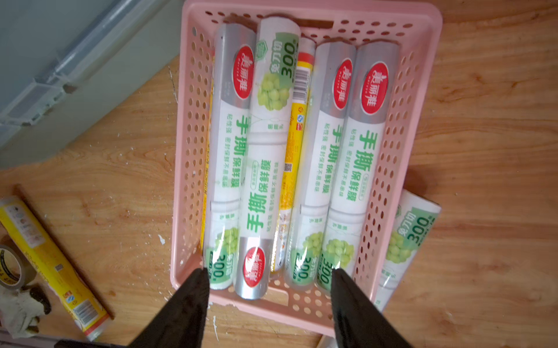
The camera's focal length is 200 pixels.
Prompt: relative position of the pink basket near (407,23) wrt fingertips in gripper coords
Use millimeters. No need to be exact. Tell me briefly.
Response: The move is 126mm to the right, 122mm up and 162mm forward.

